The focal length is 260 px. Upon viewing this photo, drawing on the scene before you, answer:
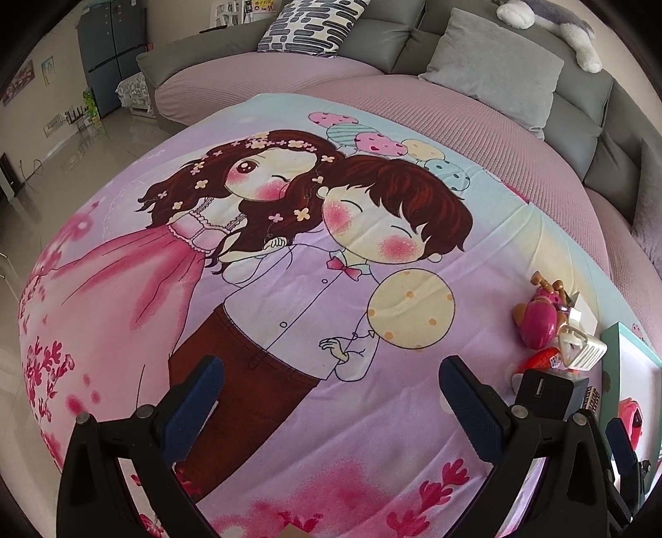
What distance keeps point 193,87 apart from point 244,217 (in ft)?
2.545

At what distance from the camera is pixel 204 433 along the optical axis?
0.384 ft

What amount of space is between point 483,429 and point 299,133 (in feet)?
1.015

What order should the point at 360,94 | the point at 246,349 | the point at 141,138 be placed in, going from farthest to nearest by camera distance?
the point at 141,138 → the point at 360,94 → the point at 246,349

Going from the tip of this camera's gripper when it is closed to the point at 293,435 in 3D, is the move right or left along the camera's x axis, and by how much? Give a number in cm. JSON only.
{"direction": "left", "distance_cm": 2.0}

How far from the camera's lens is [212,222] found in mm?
193

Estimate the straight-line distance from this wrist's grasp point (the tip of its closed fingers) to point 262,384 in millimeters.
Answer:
46

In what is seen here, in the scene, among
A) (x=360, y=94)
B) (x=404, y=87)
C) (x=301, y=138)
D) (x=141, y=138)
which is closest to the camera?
(x=301, y=138)

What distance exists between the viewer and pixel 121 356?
0.423 ft

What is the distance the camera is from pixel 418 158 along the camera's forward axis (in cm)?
25.7

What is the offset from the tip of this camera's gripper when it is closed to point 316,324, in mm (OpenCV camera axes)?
(-8, -10, 28)

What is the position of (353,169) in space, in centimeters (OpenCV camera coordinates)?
(2.3, -11.3, 22.9)

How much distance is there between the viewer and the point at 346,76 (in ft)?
1.694

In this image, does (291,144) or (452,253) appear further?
(291,144)

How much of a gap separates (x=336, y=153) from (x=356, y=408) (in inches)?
9.17

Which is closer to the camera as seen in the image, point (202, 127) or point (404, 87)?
point (202, 127)

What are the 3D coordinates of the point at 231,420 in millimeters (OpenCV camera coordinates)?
(-57, 78, 124)

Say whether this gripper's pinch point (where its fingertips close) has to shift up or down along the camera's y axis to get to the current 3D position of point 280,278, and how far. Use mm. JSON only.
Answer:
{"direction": "up", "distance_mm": 39}

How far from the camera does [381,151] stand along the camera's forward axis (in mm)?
253

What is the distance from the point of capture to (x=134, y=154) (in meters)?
1.113

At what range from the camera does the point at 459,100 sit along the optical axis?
0.444 metres

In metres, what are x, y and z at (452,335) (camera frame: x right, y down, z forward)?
(0.085, 0.035, 0.161)

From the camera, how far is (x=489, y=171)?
0.919 feet

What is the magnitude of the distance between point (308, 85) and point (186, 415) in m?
0.634

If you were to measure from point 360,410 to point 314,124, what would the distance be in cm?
31.0

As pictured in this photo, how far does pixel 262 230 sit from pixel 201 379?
0.132m
